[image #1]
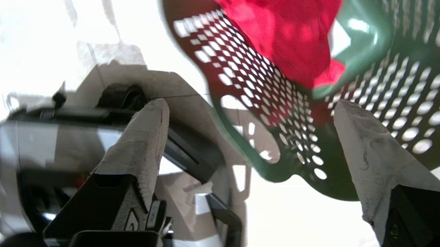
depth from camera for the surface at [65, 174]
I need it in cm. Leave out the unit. 50.9
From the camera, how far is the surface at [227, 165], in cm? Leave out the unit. 66.9
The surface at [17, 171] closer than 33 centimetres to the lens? no
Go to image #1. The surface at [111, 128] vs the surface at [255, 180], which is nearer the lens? surface at [111, 128]
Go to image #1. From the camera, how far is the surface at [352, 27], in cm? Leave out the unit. 52.2
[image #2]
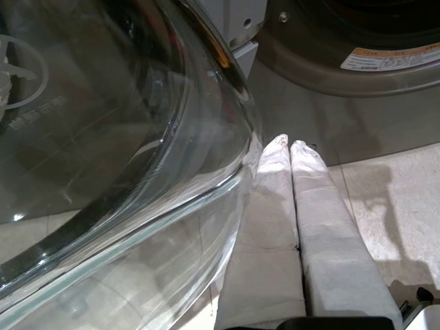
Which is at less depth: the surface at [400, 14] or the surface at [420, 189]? surface at [400, 14]
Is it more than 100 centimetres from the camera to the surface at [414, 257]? no
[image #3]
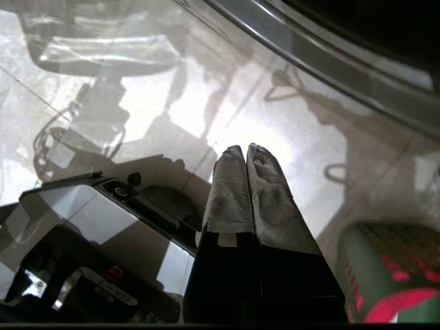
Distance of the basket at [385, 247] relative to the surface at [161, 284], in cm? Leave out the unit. 38.7
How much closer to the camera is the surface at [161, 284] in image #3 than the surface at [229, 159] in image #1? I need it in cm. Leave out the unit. 20.6
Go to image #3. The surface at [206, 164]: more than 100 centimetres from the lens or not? no
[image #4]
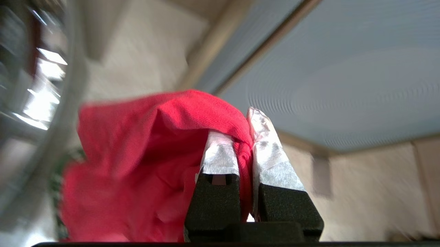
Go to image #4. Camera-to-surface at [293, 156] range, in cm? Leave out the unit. 113.2
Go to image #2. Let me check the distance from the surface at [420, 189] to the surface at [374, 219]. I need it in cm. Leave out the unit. 13.2
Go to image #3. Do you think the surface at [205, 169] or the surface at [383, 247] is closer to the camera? surface at [383, 247]
